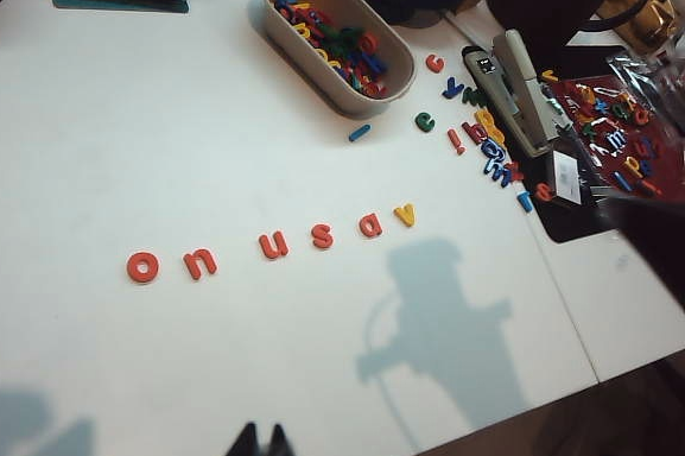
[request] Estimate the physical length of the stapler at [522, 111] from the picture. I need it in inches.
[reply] 5.7in
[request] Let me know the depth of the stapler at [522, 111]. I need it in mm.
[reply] 670mm
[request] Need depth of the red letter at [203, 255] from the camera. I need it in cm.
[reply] 46.6cm
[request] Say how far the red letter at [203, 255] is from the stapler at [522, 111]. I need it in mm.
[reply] 442mm
